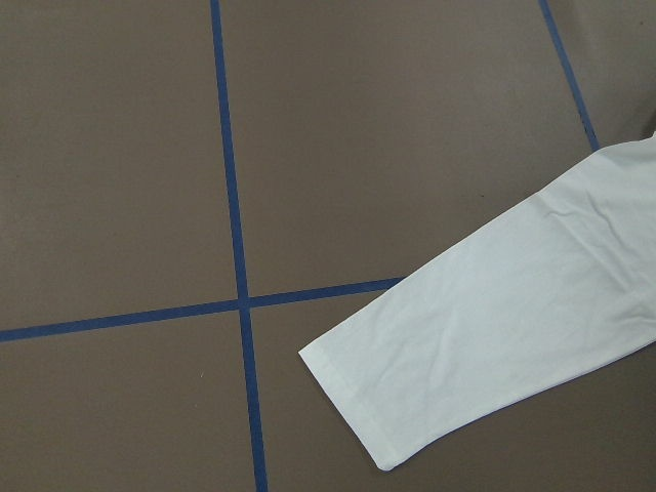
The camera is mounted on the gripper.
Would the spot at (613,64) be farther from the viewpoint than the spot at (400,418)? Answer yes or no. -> yes
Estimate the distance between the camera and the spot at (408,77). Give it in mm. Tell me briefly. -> Estimated at 538 millimeters.
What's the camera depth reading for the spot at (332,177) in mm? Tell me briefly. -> Close to 495 millimeters.
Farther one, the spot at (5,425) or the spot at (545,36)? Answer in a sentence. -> The spot at (545,36) is the farther one.
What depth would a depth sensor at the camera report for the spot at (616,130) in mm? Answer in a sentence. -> It's about 534 millimeters away.
